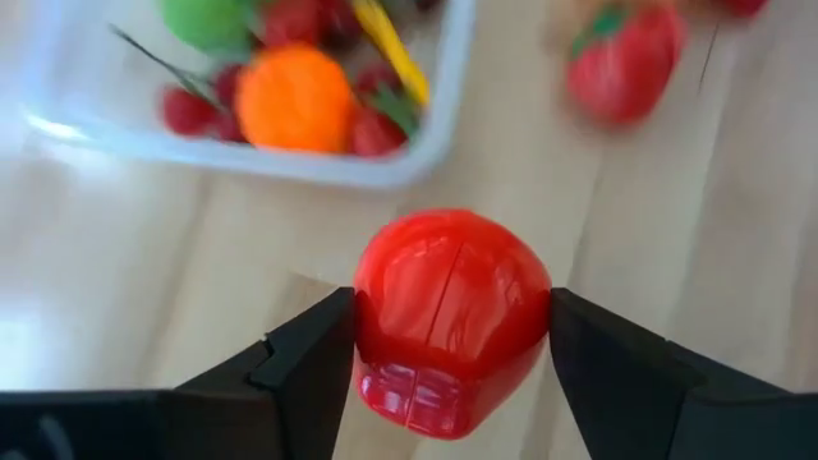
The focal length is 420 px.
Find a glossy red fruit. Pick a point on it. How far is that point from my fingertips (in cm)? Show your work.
Where the fingertips would meet: pixel (451, 308), depth ≈ 11.0 cm
Glossy red fruit: pixel (453, 283), depth ≈ 9.7 cm
Ahead = object depth - fingertip depth = 9.7 - 11.0 = -1.3 cm
Right of the fingertips ≈ -0.1 cm
Down from the fingertips ≈ -0.8 cm
Straight-line distance = √(ahead² + right² + down²) = √((-1.3)² + (-0.1)² + (-0.8)²) = 1.5 cm
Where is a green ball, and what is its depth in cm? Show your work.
Location: (206, 21)
Opposite edges: (166, 26), (247, 26)
Apparent span = 247 - 166 = 81 px
Real span ≈ 3.7 cm
Depth = focal length × real span / apparent span = 420 × 3.7 / 81 = 19.2 cm
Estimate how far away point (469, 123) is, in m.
0.200
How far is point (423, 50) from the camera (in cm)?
20.5
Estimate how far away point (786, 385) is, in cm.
17.1
